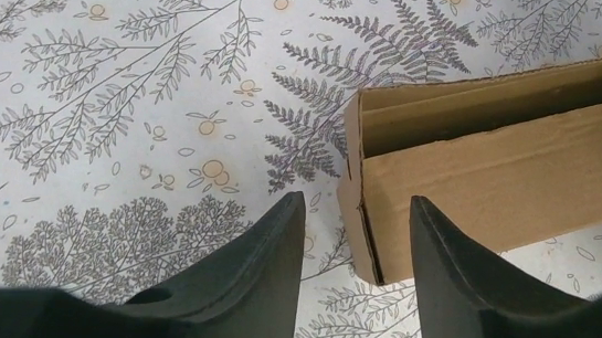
How far away from the viewer does the box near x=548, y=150 sit? Answer: 194 mm.
How far across, left or right, is the box from the jaws? Answer: Right 76 mm.
